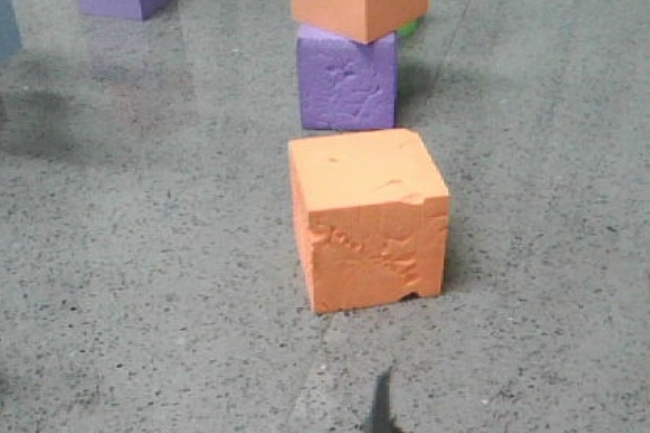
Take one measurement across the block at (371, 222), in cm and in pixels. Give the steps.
Actual size ~ 8.2 cm
Opposite edges: (363, 132), (380, 303)
Apparent size = sqrt((380 - 363)**2 + (303 - 132)**2) = 172 px
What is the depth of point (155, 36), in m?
0.600
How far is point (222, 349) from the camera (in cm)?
34.2
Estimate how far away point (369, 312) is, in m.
0.358
